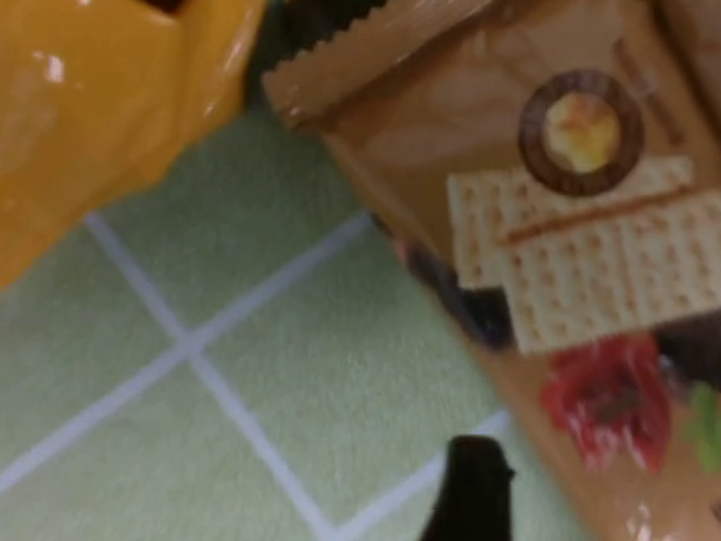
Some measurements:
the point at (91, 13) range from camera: 0.122m
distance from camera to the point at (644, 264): 0.140m
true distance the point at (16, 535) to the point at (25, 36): 0.084m
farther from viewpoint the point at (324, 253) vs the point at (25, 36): the point at (324, 253)
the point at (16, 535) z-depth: 0.161m
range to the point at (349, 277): 0.159m
